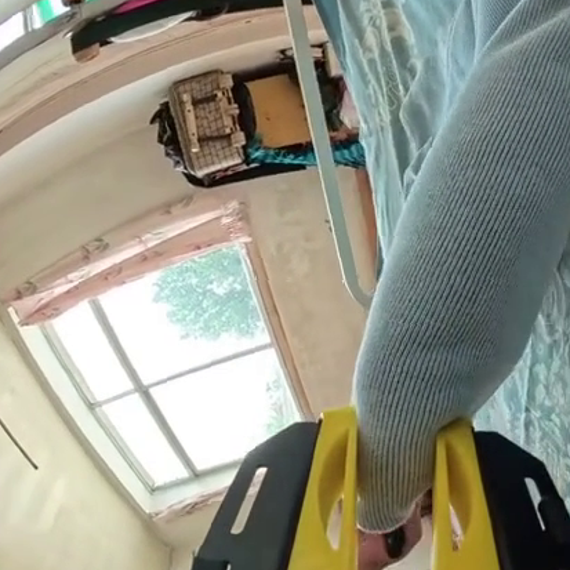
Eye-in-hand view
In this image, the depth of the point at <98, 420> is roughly 4.8 m.
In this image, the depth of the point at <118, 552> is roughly 4.1 m.
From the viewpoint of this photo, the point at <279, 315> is 4.2 m away.
